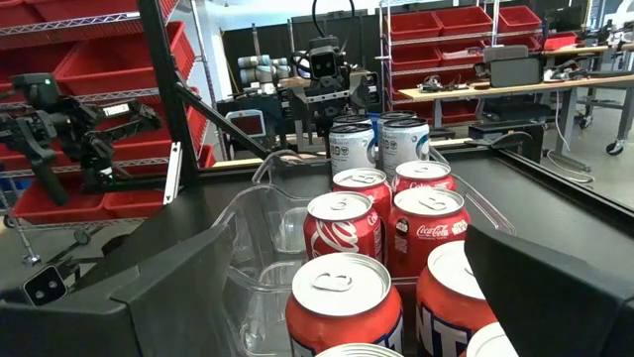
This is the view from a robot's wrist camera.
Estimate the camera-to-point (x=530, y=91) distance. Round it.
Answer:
approx. 2.4 m
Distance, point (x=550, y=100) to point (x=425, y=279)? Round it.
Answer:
approx. 3.5 m
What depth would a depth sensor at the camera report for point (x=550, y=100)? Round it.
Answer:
approx. 2.9 m
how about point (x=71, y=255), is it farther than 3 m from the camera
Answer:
nope
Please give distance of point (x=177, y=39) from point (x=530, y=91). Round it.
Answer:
approx. 2.5 m
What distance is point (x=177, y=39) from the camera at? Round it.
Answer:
approx. 1.7 m
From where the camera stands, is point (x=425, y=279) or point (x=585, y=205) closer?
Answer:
point (x=425, y=279)
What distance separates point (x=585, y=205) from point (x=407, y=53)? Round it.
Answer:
approx. 3.5 m
